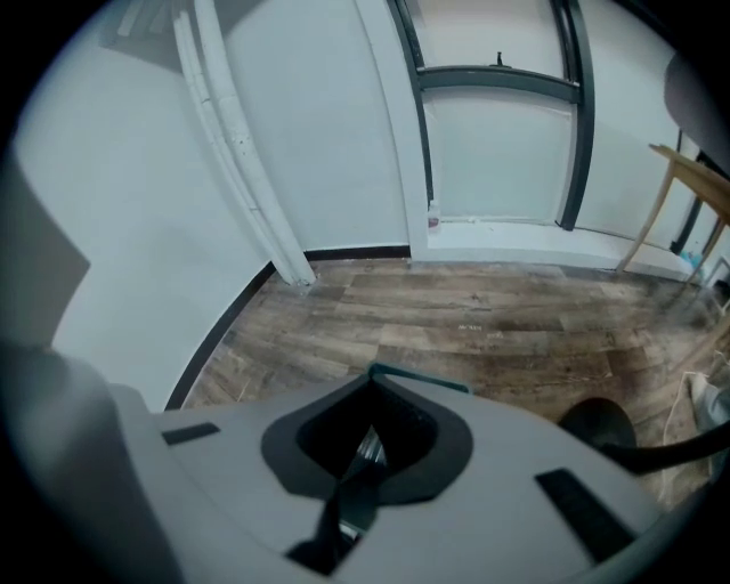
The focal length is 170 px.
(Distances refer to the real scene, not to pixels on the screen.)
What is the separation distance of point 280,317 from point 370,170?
85.0 cm

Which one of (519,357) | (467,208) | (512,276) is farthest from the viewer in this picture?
(467,208)

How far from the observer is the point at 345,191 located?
763mm

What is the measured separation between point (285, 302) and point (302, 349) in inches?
14.52

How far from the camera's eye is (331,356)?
63.0 cm

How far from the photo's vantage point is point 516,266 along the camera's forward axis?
28.07 inches

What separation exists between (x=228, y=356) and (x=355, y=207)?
1.039m

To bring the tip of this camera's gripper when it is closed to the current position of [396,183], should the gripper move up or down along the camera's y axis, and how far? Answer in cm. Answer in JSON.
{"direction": "up", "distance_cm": 52.2}

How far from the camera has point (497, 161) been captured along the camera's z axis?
671 mm

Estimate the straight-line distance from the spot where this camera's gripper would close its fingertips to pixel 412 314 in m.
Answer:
0.605

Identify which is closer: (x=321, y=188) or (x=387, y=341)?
(x=387, y=341)

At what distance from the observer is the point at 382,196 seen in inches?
29.20

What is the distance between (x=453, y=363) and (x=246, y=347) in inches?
37.23

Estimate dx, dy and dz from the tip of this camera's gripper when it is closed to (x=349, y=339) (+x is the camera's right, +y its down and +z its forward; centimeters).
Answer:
(-8.1, 14.3, 56.3)

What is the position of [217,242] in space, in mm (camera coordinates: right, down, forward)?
(-928, -288, 812)

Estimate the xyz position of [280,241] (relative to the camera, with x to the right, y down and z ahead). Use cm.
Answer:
(-46.8, -25.1, 80.3)

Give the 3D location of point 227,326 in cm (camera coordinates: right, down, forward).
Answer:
(-90.7, 23.0, 88.8)

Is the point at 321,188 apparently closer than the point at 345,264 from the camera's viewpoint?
Yes

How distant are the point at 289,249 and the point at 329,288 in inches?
11.68

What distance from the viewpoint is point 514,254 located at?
70.7 centimetres

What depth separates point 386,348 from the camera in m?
0.606

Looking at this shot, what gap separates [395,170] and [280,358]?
3.104 ft

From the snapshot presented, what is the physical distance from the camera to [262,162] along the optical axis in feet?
2.338

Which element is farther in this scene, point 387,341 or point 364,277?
point 364,277

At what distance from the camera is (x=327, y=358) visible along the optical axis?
628mm

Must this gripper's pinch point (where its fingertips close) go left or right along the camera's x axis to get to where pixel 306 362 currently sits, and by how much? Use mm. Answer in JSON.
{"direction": "left", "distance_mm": 254}

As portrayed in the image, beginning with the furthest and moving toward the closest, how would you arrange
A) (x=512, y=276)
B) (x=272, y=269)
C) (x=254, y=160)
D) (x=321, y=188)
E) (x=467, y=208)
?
1. (x=272, y=269)
2. (x=467, y=208)
3. (x=321, y=188)
4. (x=512, y=276)
5. (x=254, y=160)
